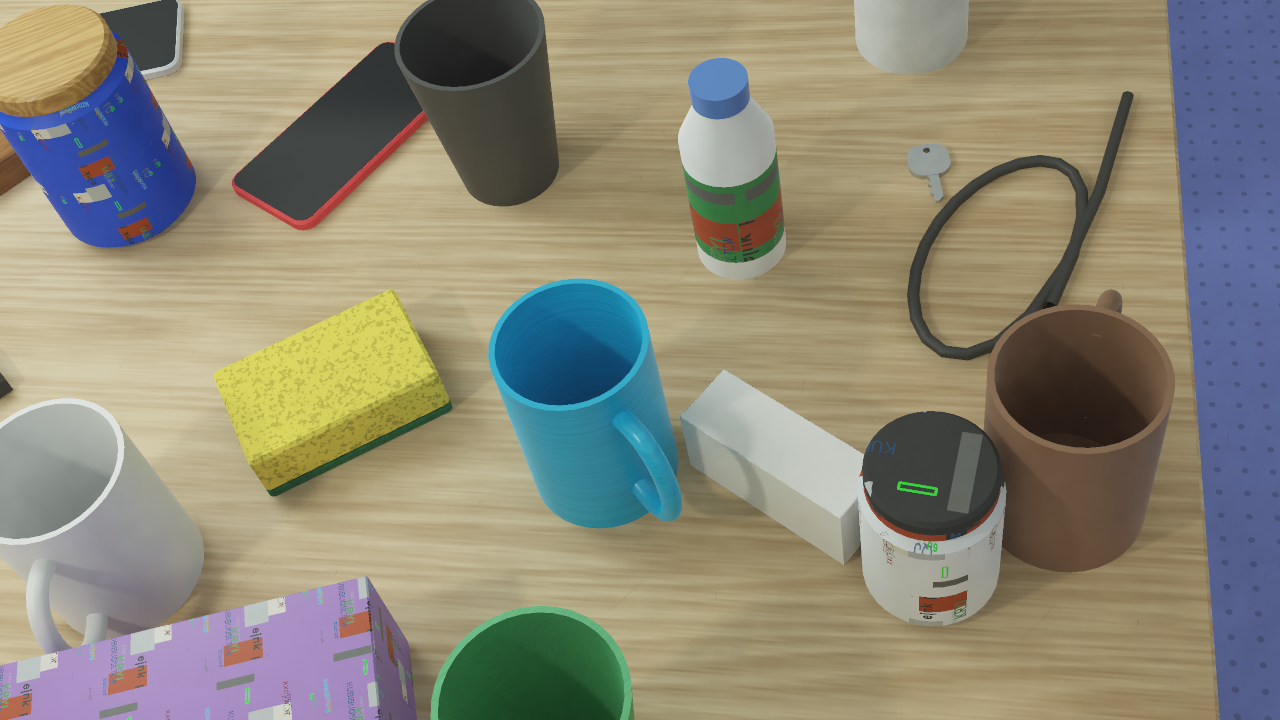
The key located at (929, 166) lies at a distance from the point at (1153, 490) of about 0.235 metres.
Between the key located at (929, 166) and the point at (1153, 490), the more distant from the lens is the key located at (929, 166).
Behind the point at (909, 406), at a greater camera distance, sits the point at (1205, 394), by 0.746 metres.
